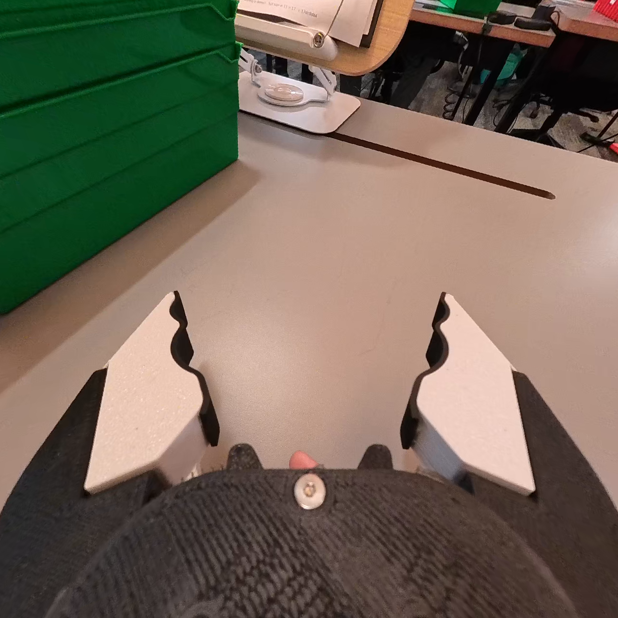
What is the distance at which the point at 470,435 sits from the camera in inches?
2.50

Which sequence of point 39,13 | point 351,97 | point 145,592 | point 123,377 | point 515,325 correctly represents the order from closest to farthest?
point 145,592 → point 123,377 → point 39,13 → point 515,325 → point 351,97

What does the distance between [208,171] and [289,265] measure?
0.151m

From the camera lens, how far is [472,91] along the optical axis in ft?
8.702

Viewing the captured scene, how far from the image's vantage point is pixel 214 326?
192mm

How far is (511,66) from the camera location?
2.600 metres

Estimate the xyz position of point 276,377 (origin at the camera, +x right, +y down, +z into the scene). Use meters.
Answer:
(-0.021, 0.046, 0.176)

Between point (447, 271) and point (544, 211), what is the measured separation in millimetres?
191

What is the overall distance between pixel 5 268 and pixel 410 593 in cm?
25.8

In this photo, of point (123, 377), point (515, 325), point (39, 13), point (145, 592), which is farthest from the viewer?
point (515, 325)

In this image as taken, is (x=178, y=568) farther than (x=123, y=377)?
No

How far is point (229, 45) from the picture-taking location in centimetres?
23.3

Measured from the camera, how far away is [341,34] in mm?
264

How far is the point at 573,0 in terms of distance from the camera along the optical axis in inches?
50.10

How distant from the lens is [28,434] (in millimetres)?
145

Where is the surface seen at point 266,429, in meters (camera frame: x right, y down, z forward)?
(-0.025, 0.072, 0.158)

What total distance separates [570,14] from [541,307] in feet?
5.273

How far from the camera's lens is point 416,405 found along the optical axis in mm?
71

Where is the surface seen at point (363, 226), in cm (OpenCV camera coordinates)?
(5.6, -8.5, 27.1)

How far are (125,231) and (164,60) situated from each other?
0.132 meters

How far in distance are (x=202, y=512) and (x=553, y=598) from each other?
2.20 inches

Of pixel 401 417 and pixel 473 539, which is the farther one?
pixel 401 417
